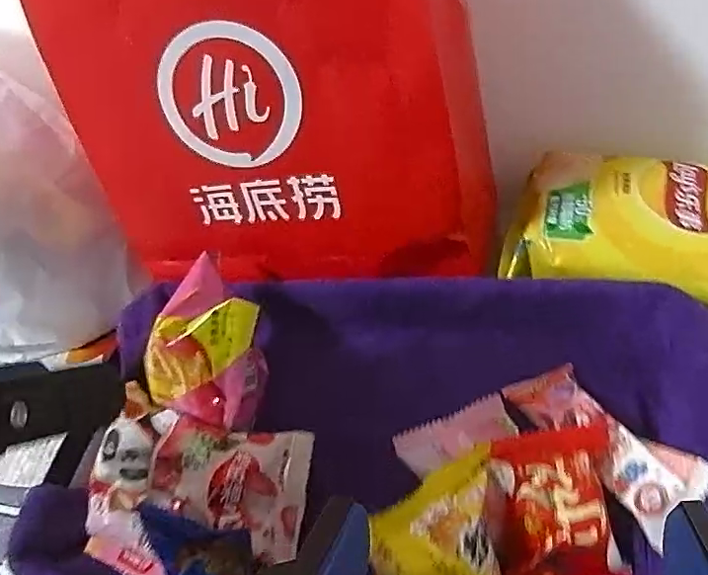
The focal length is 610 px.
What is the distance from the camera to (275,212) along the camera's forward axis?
1.117 ft

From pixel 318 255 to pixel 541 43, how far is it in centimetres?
18.9

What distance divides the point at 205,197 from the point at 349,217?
9.0cm

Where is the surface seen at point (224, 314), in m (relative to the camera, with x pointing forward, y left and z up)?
(0.278, 0.060, -0.011)

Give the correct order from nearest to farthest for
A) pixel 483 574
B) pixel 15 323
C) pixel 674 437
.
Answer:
pixel 483 574 → pixel 674 437 → pixel 15 323

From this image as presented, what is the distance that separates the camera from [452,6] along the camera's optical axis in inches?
10.99

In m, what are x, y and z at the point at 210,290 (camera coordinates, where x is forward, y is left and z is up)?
(0.321, 0.077, -0.001)

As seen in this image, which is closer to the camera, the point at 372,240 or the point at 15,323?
the point at 372,240

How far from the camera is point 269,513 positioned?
262mm

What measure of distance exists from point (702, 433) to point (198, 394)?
0.770ft

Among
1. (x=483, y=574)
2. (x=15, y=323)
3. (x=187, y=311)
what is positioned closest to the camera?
(x=483, y=574)

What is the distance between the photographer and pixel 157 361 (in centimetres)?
29.7

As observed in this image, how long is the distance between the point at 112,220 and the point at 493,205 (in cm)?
26.7

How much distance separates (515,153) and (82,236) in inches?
12.02

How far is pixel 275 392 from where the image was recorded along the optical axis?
344mm

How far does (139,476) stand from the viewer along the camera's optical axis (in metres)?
0.26

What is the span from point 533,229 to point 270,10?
0.18 m

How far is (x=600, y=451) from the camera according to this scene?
0.22m

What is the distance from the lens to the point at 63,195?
38.9cm

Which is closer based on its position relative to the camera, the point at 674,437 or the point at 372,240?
the point at 674,437

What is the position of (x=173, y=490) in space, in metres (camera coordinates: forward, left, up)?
(0.254, 0.084, -0.086)

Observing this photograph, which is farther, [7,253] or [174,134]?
[7,253]

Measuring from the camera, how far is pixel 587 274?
1.029 ft
